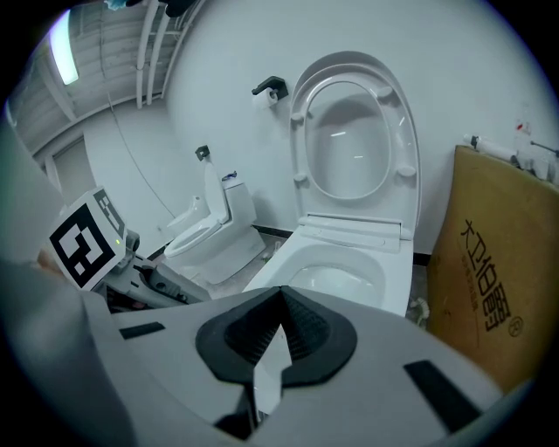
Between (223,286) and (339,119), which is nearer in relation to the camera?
(339,119)

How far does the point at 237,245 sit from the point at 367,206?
931 mm

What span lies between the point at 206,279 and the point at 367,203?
1.152 meters

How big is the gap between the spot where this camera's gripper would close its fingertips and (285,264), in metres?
0.277

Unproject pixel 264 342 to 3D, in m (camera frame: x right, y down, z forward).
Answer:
(-0.013, 0.090, 0.078)

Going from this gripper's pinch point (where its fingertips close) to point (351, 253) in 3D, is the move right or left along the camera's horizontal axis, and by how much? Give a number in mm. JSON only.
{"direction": "right", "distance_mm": 211}

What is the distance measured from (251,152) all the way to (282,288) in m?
1.058

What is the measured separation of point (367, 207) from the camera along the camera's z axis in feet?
1.097

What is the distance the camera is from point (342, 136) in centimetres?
34.4

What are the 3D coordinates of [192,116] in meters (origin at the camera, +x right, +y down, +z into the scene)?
(-1.078, -1.291, 1.167)

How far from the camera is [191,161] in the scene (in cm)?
175.0

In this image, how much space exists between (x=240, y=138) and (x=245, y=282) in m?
1.119

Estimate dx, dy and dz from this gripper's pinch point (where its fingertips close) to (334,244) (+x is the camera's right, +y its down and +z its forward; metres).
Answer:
(0.169, 0.013, 0.278)

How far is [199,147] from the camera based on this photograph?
1.256 m

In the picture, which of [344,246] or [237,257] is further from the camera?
[237,257]

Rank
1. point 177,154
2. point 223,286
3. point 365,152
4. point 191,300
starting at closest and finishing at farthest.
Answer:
1. point 191,300
2. point 365,152
3. point 223,286
4. point 177,154

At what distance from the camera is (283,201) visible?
3.304 ft

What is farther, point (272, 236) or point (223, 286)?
point (272, 236)

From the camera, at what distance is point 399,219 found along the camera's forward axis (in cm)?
28.7

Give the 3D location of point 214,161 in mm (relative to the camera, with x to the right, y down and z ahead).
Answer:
(-756, -686, 1327)

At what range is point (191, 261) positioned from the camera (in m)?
0.769

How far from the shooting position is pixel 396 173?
0.247 meters

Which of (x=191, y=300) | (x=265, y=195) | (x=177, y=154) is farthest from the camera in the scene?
(x=177, y=154)

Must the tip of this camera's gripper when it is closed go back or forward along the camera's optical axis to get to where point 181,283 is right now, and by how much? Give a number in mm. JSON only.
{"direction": "forward", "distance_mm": 34}

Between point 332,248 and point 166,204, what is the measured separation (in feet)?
8.734

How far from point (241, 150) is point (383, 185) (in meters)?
1.057

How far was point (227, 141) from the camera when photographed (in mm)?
1039
